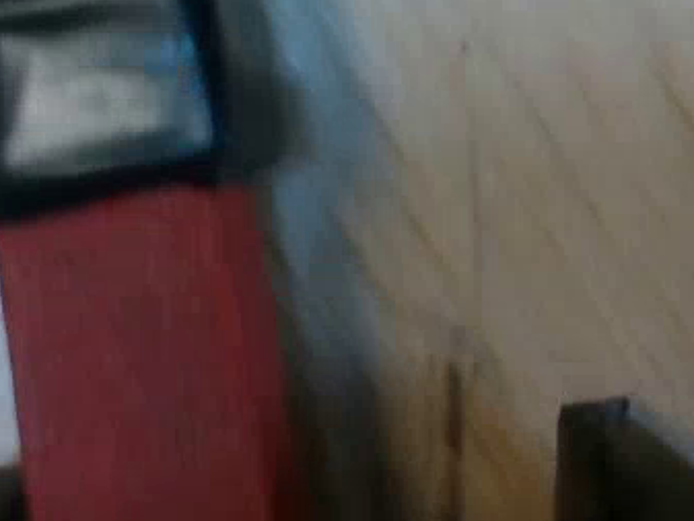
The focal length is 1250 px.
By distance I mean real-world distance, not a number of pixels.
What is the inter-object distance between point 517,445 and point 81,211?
0.151ft

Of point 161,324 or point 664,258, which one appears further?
point 664,258

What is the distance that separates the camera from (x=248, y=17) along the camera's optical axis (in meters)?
0.108

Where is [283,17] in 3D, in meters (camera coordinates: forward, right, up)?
(0.108, -0.005, 0.021)

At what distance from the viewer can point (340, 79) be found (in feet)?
0.356

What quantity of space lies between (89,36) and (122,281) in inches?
0.69

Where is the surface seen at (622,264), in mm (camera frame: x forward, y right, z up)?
(111, 24, 0)

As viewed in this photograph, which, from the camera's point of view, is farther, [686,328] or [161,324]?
[686,328]

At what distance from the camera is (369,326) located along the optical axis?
0.111 m

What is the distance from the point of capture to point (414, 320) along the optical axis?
11.1 cm

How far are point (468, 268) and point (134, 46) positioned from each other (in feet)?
0.125

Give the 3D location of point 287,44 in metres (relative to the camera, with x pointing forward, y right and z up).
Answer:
(0.108, -0.005, 0.019)

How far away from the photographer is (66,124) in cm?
8.8

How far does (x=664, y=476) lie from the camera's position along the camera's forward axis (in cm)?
10.0

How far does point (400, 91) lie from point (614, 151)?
1.9 centimetres

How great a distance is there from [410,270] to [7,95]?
0.039 m

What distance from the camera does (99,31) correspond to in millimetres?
87

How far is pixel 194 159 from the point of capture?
0.088m

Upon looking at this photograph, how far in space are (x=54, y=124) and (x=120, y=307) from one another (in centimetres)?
1.4

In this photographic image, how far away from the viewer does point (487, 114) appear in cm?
11.0
